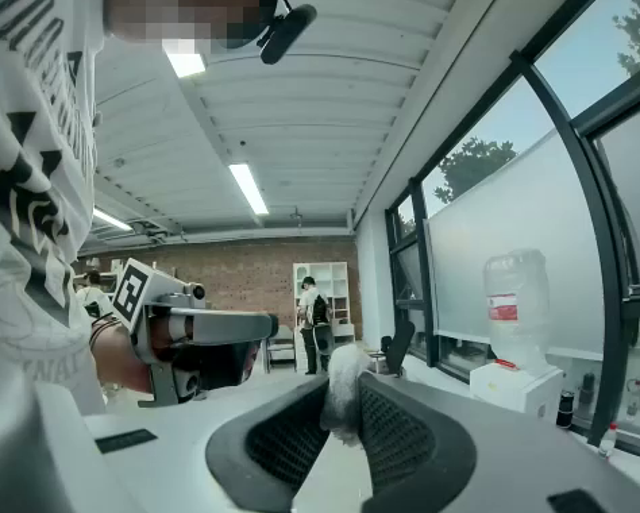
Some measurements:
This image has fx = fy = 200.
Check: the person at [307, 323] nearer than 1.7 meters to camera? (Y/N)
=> N
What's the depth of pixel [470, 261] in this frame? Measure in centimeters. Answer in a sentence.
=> The z-distance from the camera to pixel [470, 261] is 144.9 centimeters.
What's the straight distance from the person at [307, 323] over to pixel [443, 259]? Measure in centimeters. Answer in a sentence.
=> The person at [307, 323] and pixel [443, 259] sit about 200.0 centimeters from each other.
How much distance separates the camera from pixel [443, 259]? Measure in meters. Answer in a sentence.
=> The distance from the camera to pixel [443, 259] is 1.848 meters.
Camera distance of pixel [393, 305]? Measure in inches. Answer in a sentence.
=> From the lens, pixel [393, 305] is about 115.9 inches away.
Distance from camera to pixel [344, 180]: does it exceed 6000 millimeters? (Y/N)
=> N
